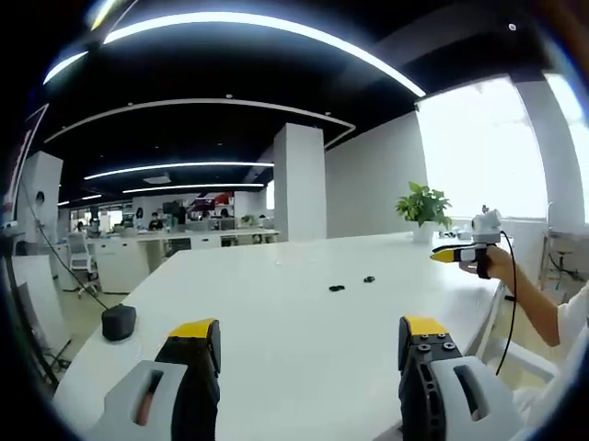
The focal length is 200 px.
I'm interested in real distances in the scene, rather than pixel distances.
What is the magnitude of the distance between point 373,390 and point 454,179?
2758 mm

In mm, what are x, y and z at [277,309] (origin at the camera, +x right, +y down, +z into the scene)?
(-41, 125, 296)

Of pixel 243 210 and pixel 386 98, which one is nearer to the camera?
pixel 386 98

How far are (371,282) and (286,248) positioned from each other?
1.866 ft

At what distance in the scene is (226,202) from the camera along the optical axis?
5156mm

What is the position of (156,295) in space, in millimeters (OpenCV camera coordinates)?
(-291, 127, 294)

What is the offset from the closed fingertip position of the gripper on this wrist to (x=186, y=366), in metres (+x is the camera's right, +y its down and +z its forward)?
(-0.044, 0.004, -0.070)

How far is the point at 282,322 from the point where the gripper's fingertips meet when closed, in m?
0.156

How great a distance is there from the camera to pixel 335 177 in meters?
4.138

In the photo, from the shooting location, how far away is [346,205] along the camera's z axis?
3875mm

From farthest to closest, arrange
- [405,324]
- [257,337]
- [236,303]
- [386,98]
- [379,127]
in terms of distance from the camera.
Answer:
[379,127] > [386,98] > [236,303] > [257,337] > [405,324]

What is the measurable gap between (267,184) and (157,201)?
136.42 inches

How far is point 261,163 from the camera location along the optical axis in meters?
4.919

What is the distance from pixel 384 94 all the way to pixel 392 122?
0.611 m

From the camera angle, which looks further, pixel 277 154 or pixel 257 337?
pixel 277 154

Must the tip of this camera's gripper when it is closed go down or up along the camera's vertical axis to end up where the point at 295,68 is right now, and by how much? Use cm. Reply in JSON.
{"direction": "up", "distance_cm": 209.2}

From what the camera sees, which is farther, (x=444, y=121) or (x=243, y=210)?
(x=243, y=210)

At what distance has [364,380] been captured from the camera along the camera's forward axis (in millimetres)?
135

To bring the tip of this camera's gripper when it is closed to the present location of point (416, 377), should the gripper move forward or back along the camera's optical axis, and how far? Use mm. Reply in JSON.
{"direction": "back", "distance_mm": 74}

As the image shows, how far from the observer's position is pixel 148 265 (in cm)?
214.3

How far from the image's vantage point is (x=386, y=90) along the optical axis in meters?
2.027

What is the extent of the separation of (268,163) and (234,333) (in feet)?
16.997

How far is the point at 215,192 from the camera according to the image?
17.625 ft

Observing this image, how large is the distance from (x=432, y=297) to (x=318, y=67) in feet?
8.582

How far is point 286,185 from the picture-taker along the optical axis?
332.8cm

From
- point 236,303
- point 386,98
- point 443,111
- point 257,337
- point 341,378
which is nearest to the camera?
point 341,378

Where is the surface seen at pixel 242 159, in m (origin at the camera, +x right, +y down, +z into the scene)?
(-1.575, -1.896, 4.699)
